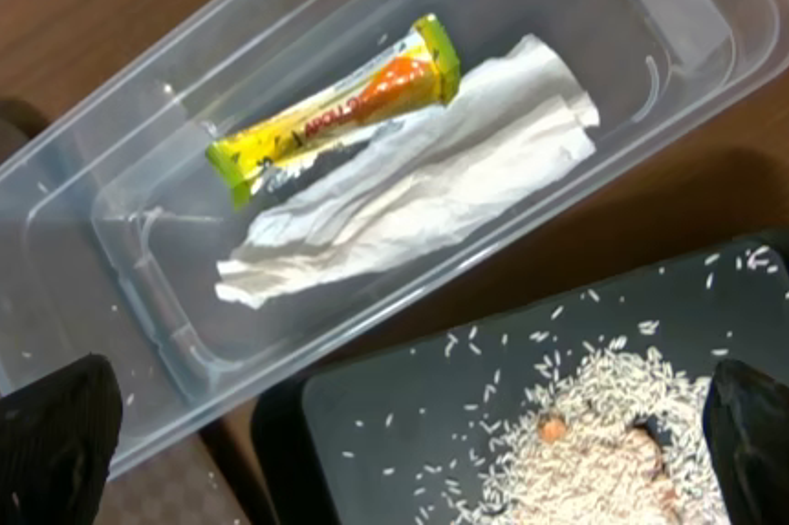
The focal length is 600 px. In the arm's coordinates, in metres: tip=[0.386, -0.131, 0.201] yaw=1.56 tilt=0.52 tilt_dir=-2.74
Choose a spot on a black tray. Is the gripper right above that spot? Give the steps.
Black tray: pixel (782, 315)
Where the gripper would land: (499, 279)
Error right in the picture ≈ 0.128 m
Error up in the picture ≈ -0.012 m
Picture right, in the arm's axes = (cos(yaw), sin(yaw)) = (cos(1.56), sin(1.56)) = (0.011, 1.000)
Picture up, in the arm's axes = (-sin(yaw), cos(yaw)) = (-1.000, 0.011)
Move = error right * picture right + error up * picture up = 0.128 * (0.011, 1.000) + (-0.012) * (-1.000, 0.011) = (0.013, 0.128) m
New position = tip + move = (0.386, -0.131) + (0.013, 0.128) = (0.399, -0.003) m
Length of the move = sqrt(0.013^2 + 0.128^2) = 0.129 m
Lined up (within 0.02 m)? 0.129 >= 0.02, so no
